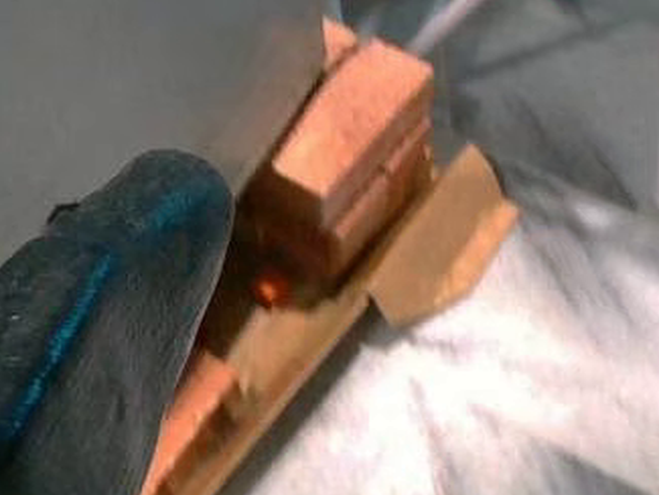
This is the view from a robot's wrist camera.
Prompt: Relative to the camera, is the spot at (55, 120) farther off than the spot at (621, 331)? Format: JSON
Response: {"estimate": false}

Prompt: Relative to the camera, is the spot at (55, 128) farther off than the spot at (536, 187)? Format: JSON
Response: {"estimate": false}

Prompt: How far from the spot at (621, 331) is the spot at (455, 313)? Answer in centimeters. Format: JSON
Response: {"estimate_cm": 17.8}

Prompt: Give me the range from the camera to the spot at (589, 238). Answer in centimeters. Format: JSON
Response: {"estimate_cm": 92.2}

